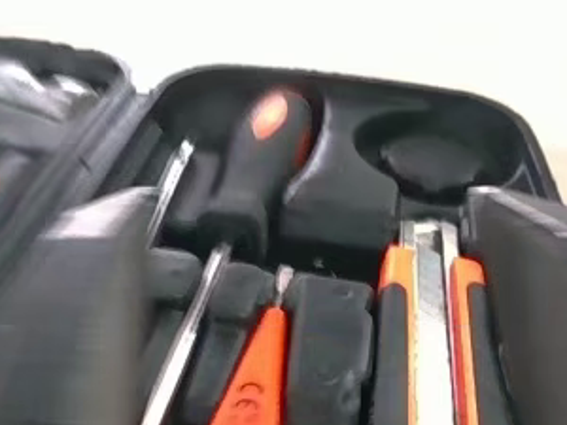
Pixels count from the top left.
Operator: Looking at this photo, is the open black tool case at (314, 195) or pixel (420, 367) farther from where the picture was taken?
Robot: open black tool case at (314, 195)
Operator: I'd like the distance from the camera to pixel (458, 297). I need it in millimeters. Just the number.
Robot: 202
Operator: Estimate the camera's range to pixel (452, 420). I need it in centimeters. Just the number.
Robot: 17.4
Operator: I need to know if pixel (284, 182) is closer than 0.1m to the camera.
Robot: nope
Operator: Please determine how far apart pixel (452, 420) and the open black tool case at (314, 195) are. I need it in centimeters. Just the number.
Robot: 8.4
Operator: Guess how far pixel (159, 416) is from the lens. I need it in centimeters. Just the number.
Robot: 16.9
